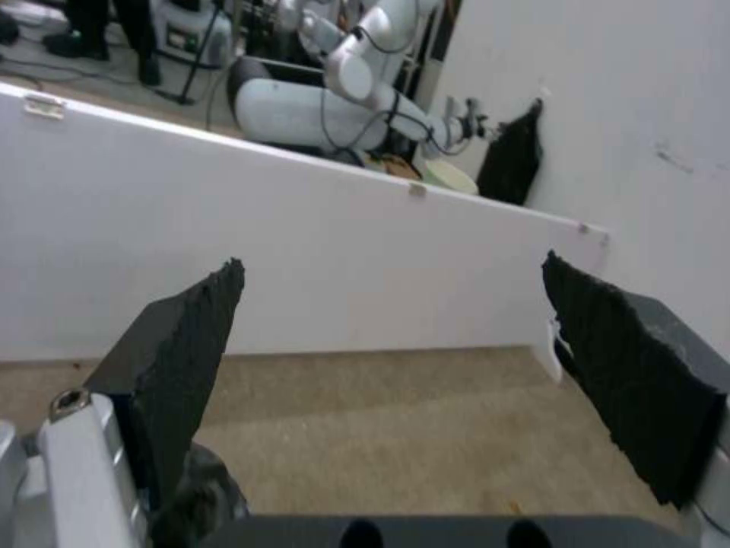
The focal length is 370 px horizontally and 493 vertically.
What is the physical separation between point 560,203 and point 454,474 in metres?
1.01

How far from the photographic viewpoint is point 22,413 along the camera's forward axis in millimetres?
645

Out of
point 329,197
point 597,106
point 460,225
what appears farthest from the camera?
point 597,106

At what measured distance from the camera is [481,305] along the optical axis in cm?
117.9

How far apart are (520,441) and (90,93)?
1899 mm

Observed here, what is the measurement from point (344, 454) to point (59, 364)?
0.59 metres

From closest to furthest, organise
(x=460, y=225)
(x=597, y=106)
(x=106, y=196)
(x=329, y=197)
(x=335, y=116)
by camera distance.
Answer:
(x=106, y=196) → (x=329, y=197) → (x=460, y=225) → (x=335, y=116) → (x=597, y=106)

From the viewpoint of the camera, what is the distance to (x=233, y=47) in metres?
2.38

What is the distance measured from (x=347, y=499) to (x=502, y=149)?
1.40m

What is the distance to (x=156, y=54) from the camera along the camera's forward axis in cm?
212.7

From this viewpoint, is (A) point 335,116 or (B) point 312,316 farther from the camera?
(A) point 335,116

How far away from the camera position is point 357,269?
0.92m

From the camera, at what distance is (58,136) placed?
0.57 meters

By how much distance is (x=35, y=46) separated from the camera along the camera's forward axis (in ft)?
5.51

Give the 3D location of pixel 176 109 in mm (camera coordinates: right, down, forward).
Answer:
(-882, -573, 1707)

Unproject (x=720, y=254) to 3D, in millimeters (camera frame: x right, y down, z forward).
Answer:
(1018, -41, 1056)

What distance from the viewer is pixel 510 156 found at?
1.67m

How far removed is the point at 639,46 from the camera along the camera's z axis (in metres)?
1.28

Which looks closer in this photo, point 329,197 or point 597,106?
point 329,197

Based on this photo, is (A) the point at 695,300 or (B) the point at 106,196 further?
(A) the point at 695,300

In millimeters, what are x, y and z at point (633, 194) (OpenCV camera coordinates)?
(918, -205, 1263)

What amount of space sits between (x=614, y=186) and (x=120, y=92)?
2054 millimetres

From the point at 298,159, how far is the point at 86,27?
2.11 m
